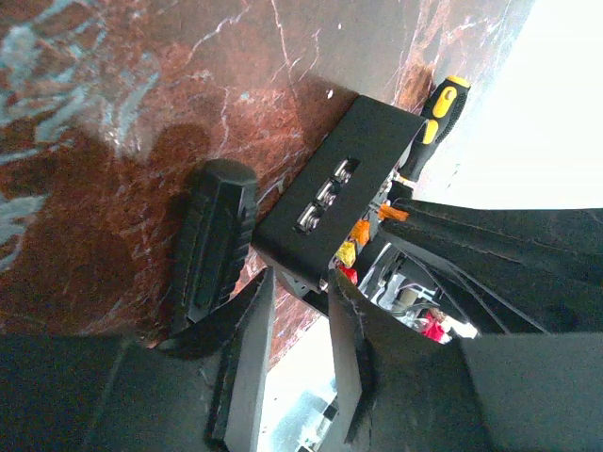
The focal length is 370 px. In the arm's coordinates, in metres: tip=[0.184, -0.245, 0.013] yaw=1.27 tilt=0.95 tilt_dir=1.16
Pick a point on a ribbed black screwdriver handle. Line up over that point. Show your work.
Ribbed black screwdriver handle: pixel (216, 240)
Going straight down, the gripper lands at: (263, 256)
Offset right in the image ≈ -0.024 m
Offset up in the image ≈ 0.051 m
Image right, in the arm's axes = (cos(yaw), sin(yaw)) = (cos(1.27), sin(1.27)) = (0.296, 0.955)
Image up, in the arm's axes = (-sin(yaw), cos(yaw)) = (-0.955, 0.296)
Move = offset right * image right + offset up * image up = -0.024 * (0.296, 0.955) + 0.051 * (-0.955, 0.296) = (-0.056, -0.008) m
New position = tip + move = (0.184, -0.245) + (-0.056, -0.008) = (0.128, -0.253) m
Length of the move = sqrt((-0.056)^2 + (-0.008)^2) = 0.057 m
Already lined up (within 0.02 m)? 0.057 >= 0.02, so no
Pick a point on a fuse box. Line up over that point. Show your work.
Fuse box: pixel (349, 160)
Going straight down, the gripper lands at: (263, 256)
Offset right in the image ≈ 0.046 m
Offset up in the image ≈ 0.023 m
Image right, in the arm's axes = (cos(yaw), sin(yaw)) = (cos(1.27), sin(1.27)) = (0.296, 0.955)
Image up, in the arm's axes = (-sin(yaw), cos(yaw)) = (-0.955, 0.296)
Move = offset right * image right + offset up * image up = 0.046 * (0.296, 0.955) + 0.023 * (-0.955, 0.296) = (-0.008, 0.051) m
New position = tip + move = (0.184, -0.245) + (-0.008, 0.051) = (0.176, -0.194) m
Length of the move = sqrt((-0.008)^2 + 0.051^2) = 0.052 m
Already lined up (within 0.02 m)? 0.052 >= 0.02, so no
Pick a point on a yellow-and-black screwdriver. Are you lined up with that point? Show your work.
Yellow-and-black screwdriver: pixel (438, 119)
Going straight down, the gripper lands at: (263, 256)
Offset right in the image ≈ 0.181 m
Offset up in the image ≈ -0.043 m (measured parallel to the ground, though from here the point appears above the landing spot)
Image right, in the arm's axes = (cos(yaw), sin(yaw)) = (cos(1.27), sin(1.27)) = (0.296, 0.955)
Image up, in the arm's axes = (-sin(yaw), cos(yaw)) = (-0.955, 0.296)
Move = offset right * image right + offset up * image up = 0.181 * (0.296, 0.955) + (-0.043) * (-0.955, 0.296) = (0.095, 0.160) m
New position = tip + move = (0.184, -0.245) + (0.095, 0.160) = (0.279, -0.085) m
Length of the move = sqrt(0.095^2 + 0.160^2) = 0.186 m
Lined up (within 0.02 m)? 0.186 >= 0.02, so no
